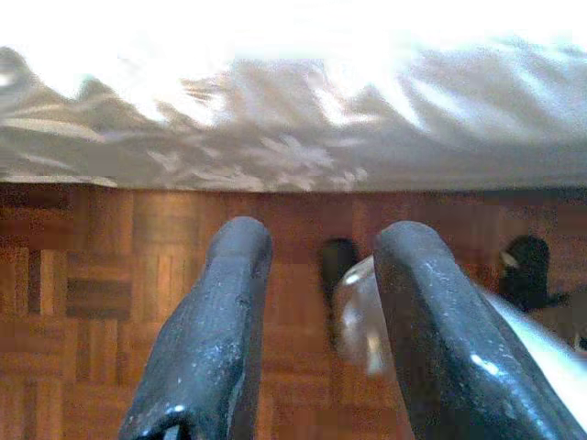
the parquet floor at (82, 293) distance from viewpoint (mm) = 720
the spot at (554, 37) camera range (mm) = 224
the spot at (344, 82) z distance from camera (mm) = 238
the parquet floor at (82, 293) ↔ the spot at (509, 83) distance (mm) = 785
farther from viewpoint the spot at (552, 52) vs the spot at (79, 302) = spot at (79, 302)
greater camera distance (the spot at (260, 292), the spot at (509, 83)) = spot at (509, 83)
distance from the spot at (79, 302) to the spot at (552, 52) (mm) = 825
